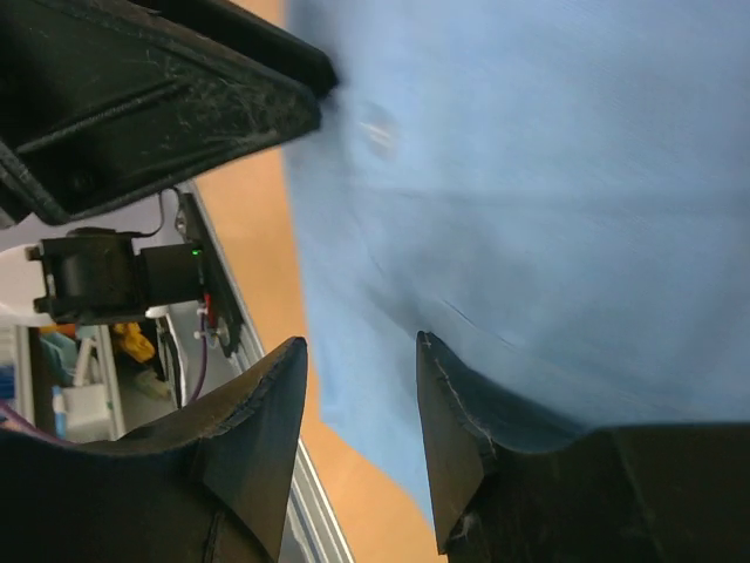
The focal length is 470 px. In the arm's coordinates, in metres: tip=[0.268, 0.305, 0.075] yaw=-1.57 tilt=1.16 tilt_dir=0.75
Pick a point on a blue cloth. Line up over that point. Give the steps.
Blue cloth: pixel (519, 187)
Going straight down, the gripper lands at: (399, 337)
Offset right in the picture ≈ 0.053 m
Offset up in the picture ≈ 0.046 m
Picture right, in the arm's axes = (cos(yaw), sin(yaw)) = (cos(-1.57), sin(-1.57)) = (0.001, -1.000)
Picture up, in the arm's axes = (-sin(yaw), cos(yaw)) = (1.000, 0.001)
Move = offset right · picture right + offset up · picture up = 0.053 · (0.001, -1.000) + 0.046 · (1.000, 0.001) = (0.046, -0.053) m
Target = tip + move = (0.268, 0.305) + (0.046, -0.053) = (0.314, 0.252) m
Length of the move = √(0.046² + (-0.053)²) = 0.070 m
Already lined up (within 0.02 m)? 0.070 ≥ 0.02, so no
